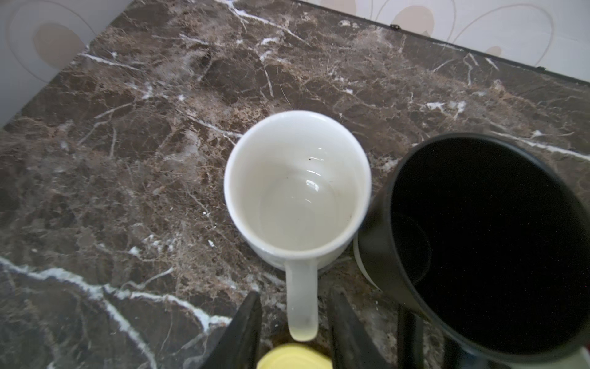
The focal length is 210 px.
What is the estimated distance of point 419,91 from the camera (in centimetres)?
24.0

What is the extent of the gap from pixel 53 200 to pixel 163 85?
159mm

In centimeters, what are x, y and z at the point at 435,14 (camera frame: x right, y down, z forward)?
(18.9, -21.1, 27.7)

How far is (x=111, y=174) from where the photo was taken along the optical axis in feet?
0.701

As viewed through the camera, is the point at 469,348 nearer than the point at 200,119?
Yes

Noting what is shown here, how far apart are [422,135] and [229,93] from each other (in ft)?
0.730

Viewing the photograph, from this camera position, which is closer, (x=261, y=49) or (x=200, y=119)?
(x=200, y=119)

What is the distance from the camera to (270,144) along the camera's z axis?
133 millimetres

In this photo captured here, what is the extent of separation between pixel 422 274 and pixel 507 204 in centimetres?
8.3

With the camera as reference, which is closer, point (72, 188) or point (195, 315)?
point (195, 315)

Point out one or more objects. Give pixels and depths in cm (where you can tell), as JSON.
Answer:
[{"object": "counter", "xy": [127, 160], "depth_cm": 21.9}, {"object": "black mug", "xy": [478, 243], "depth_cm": 13.7}, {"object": "white mug", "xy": [296, 191]}]

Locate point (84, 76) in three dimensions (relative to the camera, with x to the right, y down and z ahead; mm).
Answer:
(-267, -126, 261)

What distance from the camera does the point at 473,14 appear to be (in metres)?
0.261

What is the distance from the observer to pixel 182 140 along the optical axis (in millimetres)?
225

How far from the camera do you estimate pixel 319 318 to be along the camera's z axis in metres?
0.167

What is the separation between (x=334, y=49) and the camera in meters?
0.265

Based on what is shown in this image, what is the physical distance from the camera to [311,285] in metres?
0.106

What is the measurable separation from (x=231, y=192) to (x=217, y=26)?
0.282 meters
